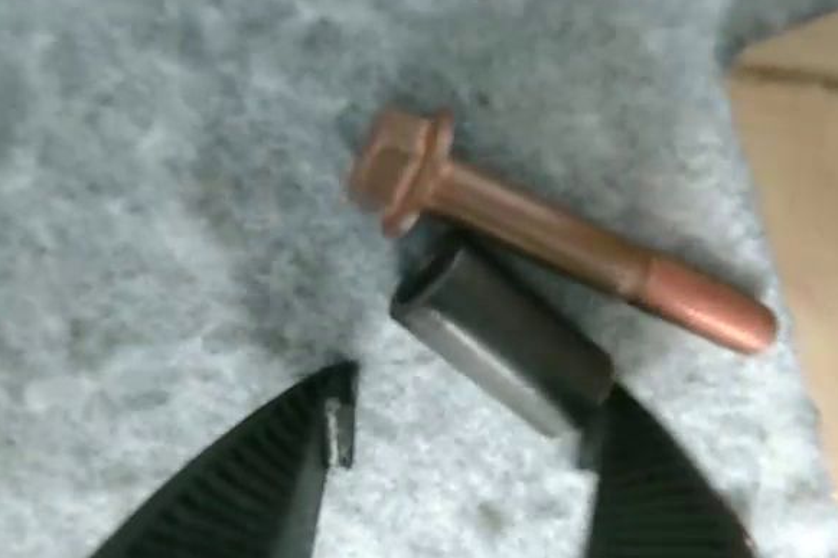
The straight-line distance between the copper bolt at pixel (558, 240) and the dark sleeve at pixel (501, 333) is 0.016m.
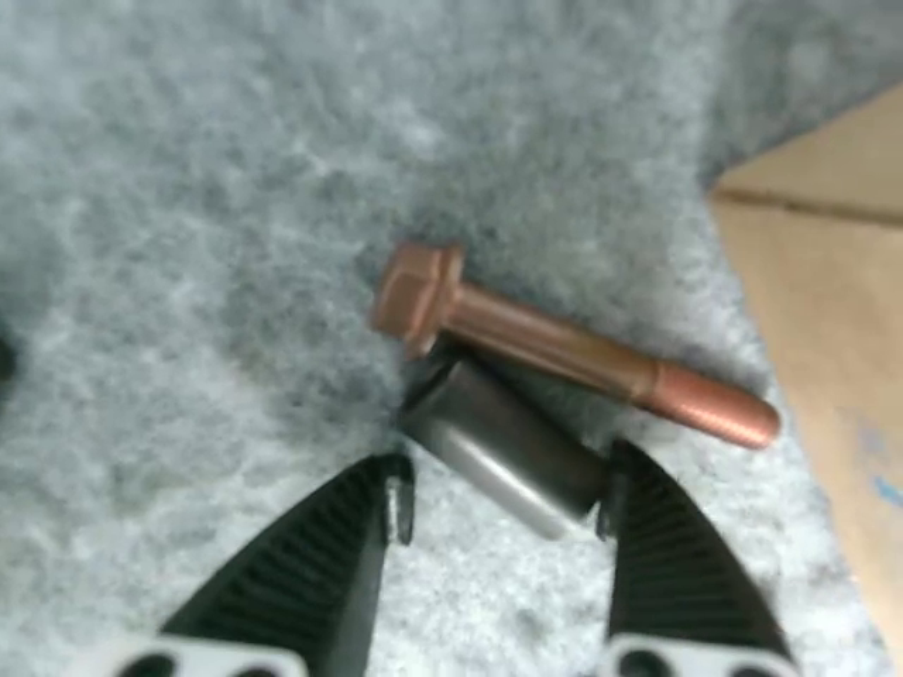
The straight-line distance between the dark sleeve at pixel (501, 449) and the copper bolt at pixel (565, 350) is 0.018m.
